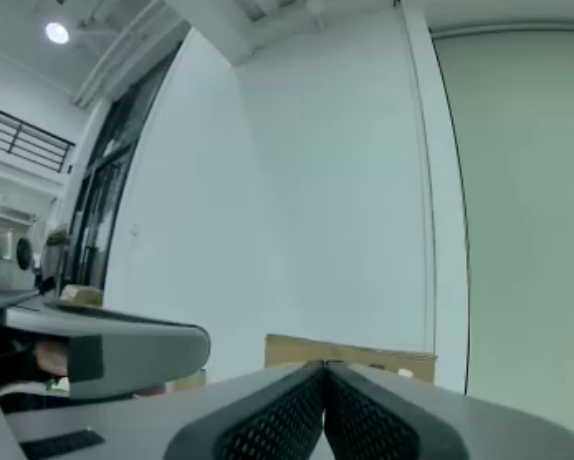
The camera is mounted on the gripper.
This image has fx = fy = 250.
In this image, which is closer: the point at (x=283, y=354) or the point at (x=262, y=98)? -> the point at (x=283, y=354)
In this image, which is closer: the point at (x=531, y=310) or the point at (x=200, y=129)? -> the point at (x=531, y=310)
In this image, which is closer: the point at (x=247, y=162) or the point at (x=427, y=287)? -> the point at (x=427, y=287)
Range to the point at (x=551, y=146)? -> ~67.9 cm
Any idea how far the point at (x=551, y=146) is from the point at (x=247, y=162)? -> ~146.1 cm
